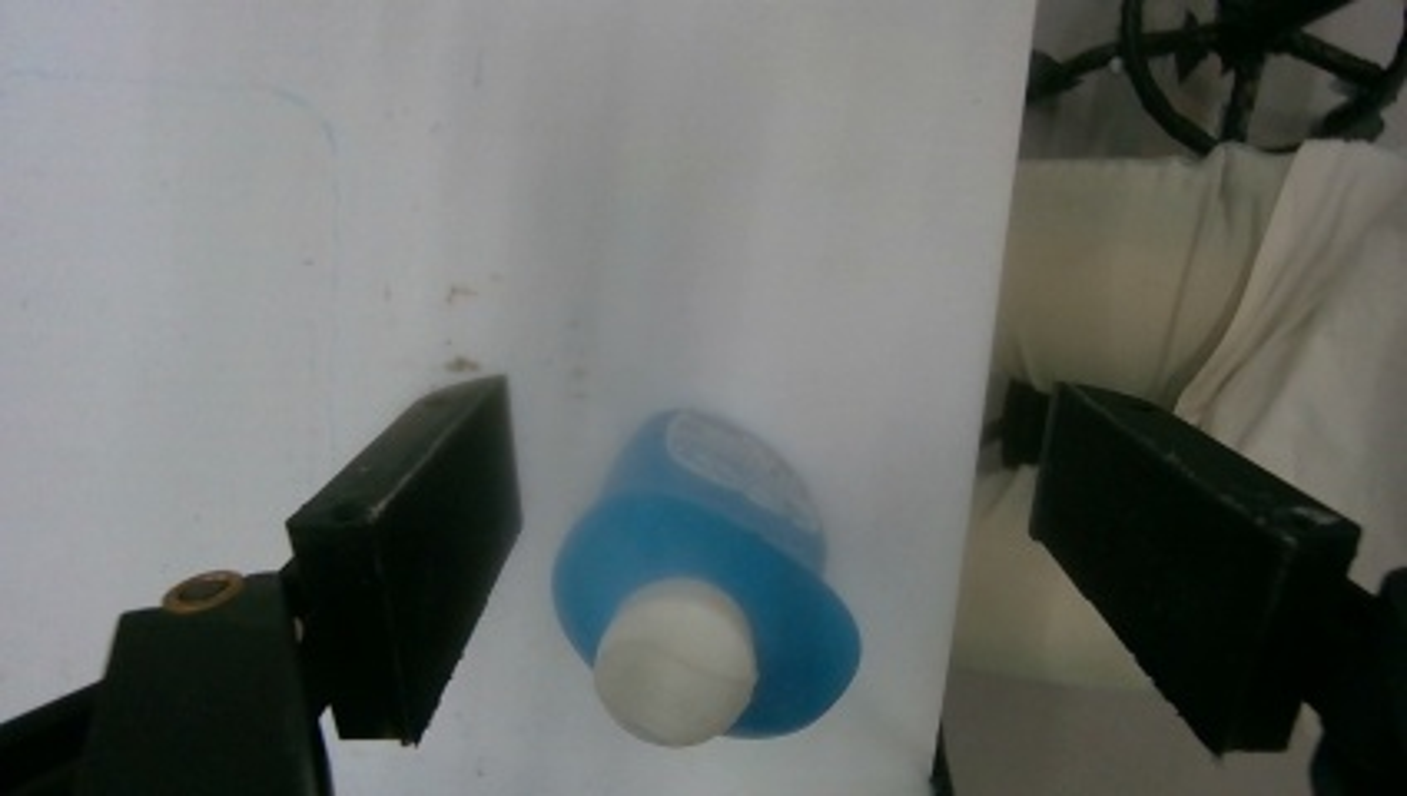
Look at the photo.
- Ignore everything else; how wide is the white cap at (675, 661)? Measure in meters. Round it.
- 0.03 m.
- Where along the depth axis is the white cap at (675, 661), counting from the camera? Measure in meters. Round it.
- 0.14 m.
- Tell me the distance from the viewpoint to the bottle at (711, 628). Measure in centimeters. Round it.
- 15 cm.
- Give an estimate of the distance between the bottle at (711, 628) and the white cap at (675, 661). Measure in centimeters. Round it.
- 1 cm.
